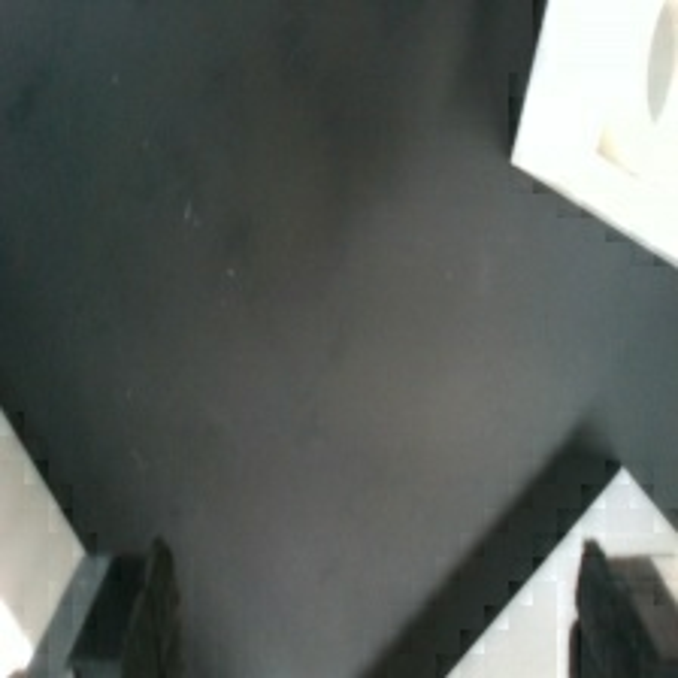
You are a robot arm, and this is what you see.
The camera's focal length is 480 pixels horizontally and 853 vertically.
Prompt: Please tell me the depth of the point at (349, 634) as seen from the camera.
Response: About 0.163 metres.

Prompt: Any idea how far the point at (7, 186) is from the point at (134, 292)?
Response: About 0.037 metres.

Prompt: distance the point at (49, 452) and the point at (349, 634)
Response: About 0.100 metres.

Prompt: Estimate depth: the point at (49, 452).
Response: About 0.146 metres.

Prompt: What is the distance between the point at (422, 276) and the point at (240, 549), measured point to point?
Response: About 0.076 metres.

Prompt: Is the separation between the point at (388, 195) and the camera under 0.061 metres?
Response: No.

